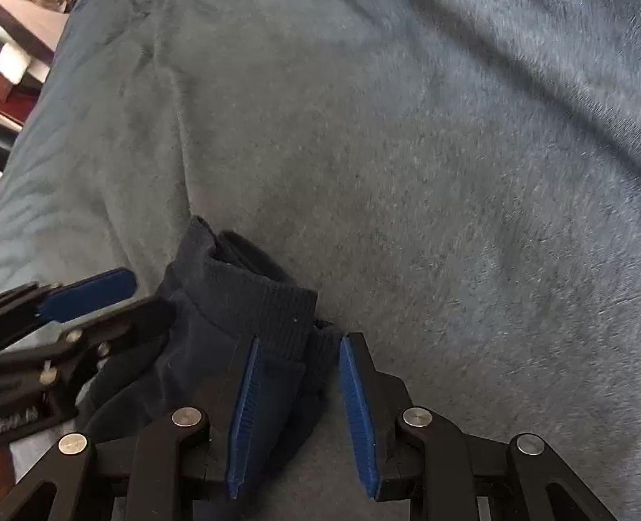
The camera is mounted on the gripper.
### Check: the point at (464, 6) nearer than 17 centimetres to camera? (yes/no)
Yes.

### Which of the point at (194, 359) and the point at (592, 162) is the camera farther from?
The point at (194, 359).

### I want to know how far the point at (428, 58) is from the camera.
About 15.0 centimetres.

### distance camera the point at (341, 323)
About 14.4 centimetres.

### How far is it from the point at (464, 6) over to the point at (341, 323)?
About 13.0 centimetres.

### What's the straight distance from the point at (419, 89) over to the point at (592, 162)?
About 8.1 centimetres.

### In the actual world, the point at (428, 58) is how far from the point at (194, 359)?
About 16.6 centimetres.

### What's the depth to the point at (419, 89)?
About 15.1 centimetres.

